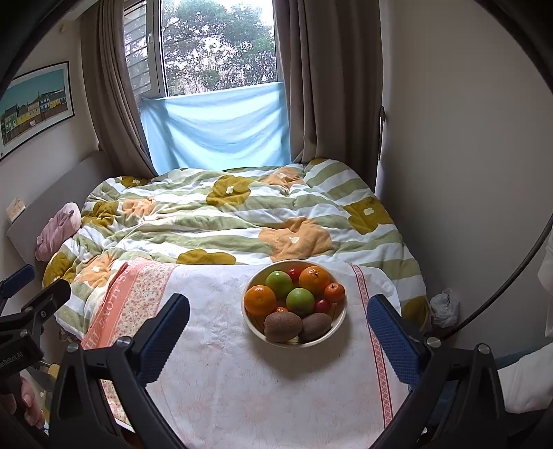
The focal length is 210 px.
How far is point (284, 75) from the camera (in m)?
0.976
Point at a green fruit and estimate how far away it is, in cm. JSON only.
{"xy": [300, 301], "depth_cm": 35.7}
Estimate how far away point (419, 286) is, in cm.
56.4
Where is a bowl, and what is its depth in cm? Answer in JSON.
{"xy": [337, 312], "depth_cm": 36.6}
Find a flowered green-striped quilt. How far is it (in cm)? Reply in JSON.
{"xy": [315, 211], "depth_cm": 89.4}
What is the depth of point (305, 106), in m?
1.024
